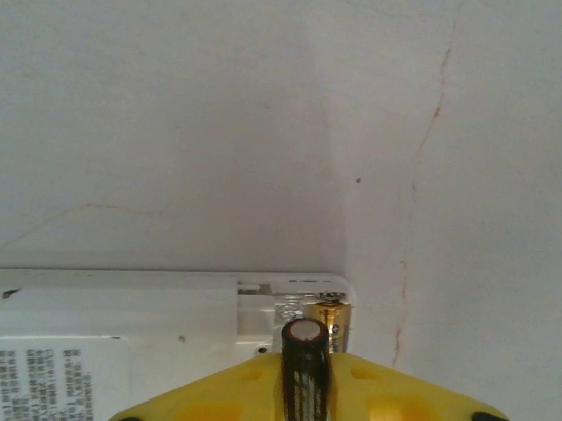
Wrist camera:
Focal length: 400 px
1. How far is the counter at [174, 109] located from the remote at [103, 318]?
Approx. 5.6 centimeters
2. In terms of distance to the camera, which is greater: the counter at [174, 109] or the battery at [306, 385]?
The counter
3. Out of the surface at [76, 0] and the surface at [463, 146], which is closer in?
The surface at [76, 0]
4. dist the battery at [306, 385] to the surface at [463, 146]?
Approx. 8.5 centimeters
